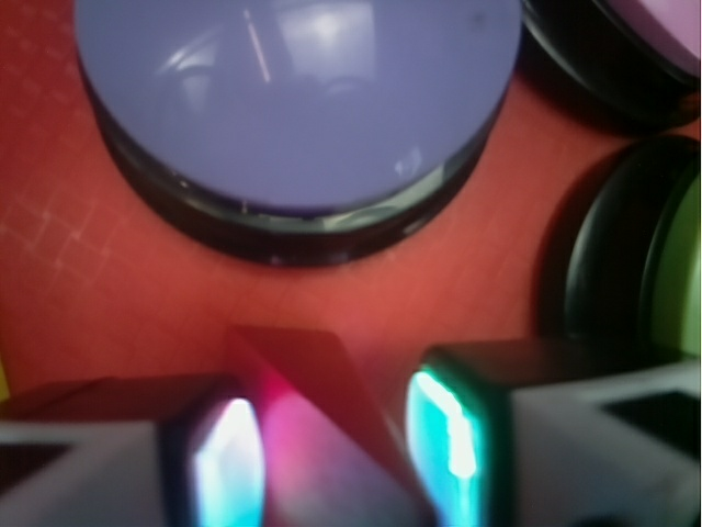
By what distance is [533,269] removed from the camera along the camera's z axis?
8.9cm

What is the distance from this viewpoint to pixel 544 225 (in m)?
0.09

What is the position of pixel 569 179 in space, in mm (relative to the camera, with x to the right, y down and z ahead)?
(61, -23, 90)

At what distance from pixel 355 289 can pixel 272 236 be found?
29mm

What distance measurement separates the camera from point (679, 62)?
0.07 m

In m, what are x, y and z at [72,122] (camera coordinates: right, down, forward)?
(-0.060, -0.034, 0.079)

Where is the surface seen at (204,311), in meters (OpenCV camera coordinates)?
(-0.029, 0.010, 0.082)

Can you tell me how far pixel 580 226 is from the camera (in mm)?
79

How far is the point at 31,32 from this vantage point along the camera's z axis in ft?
0.26

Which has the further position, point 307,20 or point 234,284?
point 234,284

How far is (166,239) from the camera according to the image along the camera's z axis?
0.08 metres

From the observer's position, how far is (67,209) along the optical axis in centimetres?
7.9

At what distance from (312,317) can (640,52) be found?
0.09m

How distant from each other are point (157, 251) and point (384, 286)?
0.173ft

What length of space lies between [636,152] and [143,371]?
128 mm

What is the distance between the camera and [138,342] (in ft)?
0.27

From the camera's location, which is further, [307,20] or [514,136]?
[514,136]

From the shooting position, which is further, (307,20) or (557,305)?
(557,305)

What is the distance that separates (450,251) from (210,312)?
0.06 metres

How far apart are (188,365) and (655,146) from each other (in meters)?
0.12

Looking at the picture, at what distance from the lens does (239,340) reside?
81mm
